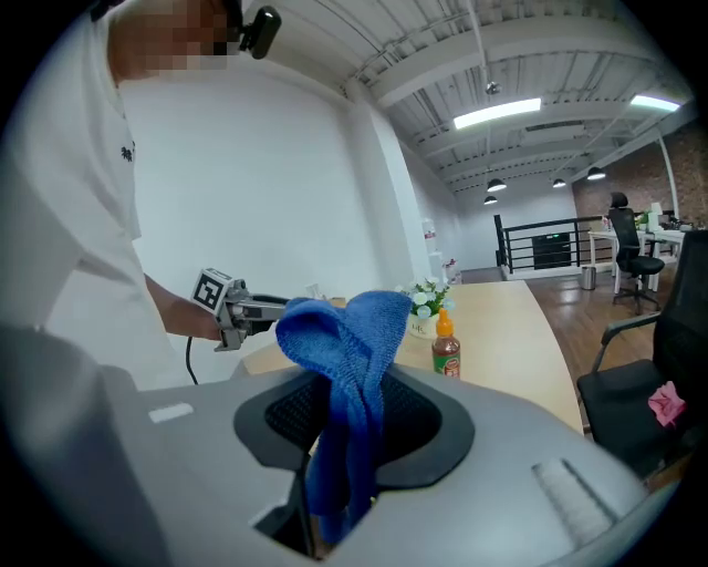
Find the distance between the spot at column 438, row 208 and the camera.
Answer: 3438 millimetres or so.
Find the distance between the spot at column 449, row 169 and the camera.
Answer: 3845 millimetres or so.
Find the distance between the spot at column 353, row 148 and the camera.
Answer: 1325 millimetres or so.
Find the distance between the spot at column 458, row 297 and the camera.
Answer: 734 millimetres or so.
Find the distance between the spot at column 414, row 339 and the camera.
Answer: 500 millimetres or so.
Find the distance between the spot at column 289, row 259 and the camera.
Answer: 845 millimetres or so.
